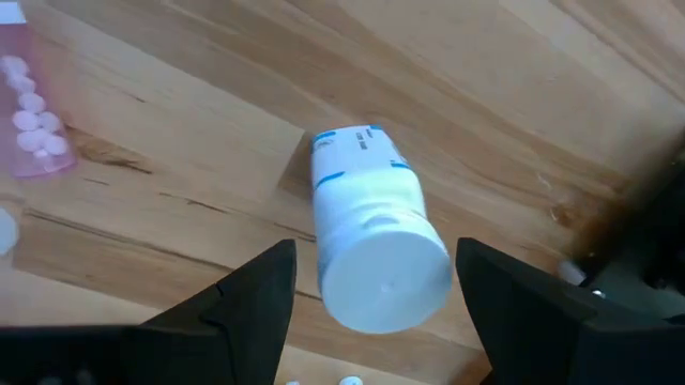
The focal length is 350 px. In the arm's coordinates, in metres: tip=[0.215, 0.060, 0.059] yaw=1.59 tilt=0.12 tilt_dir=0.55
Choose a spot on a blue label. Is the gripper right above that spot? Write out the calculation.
Blue label: pixel (331, 176)
Going straight down, the gripper lands at: (384, 252)
Gap right in the image ≈ -0.016 m
Gap up in the image ≈ 0.017 m
Image right, in the arm's axes = (cos(yaw), sin(yaw)) = (cos(1.59), sin(1.59)) = (-0.019, 1.000)
Image up, in the arm's axes = (-sin(yaw), cos(yaw)) = (-1.000, -0.019)
Move = gap right × image right + gap up × image up = -0.016 × (-0.019, 1.000) + 0.017 × (-1.000, -0.019) = (-0.017, -0.016) m
Goal = tip + move = (0.215, 0.060) + (-0.017, -0.016) = (0.198, 0.044) m
Distance to move = √((-0.017)² + (-0.016)²) = 0.023 m
Lined up (within 0.02 m)? 0.023 ≥ 0.02, so no
